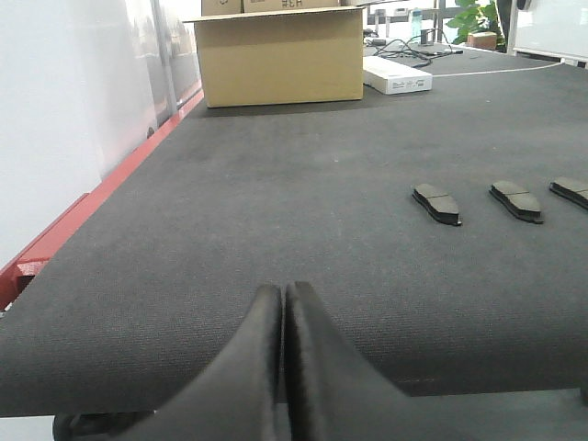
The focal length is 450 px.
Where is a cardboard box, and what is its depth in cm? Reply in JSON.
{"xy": [280, 58], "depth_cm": 126.1}
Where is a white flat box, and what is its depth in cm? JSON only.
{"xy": [397, 75], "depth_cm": 137.4}
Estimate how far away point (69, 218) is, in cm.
66.0
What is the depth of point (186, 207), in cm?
65.6
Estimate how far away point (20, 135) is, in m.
0.61
